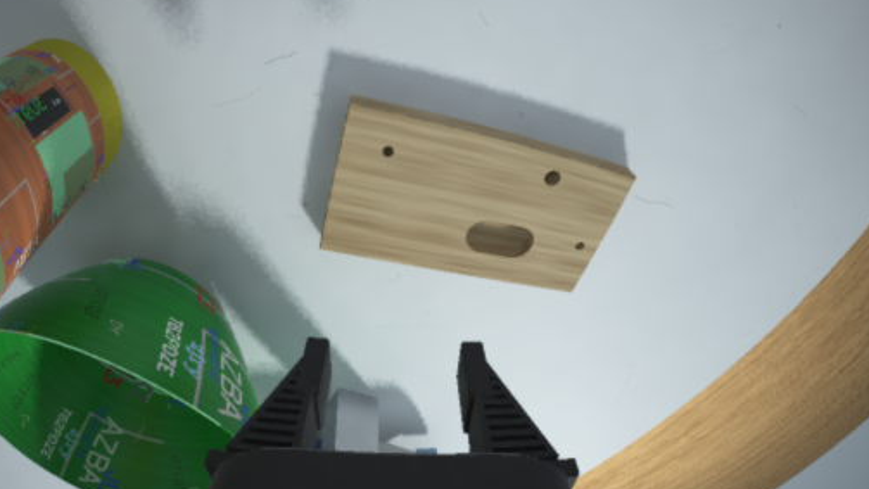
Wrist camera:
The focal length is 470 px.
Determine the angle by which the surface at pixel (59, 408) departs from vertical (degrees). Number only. 22
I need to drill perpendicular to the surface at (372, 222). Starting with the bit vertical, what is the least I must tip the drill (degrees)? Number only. 0
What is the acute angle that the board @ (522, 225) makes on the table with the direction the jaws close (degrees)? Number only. 13
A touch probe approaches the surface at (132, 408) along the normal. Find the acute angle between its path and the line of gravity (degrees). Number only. 64
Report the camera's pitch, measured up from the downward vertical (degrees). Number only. 37
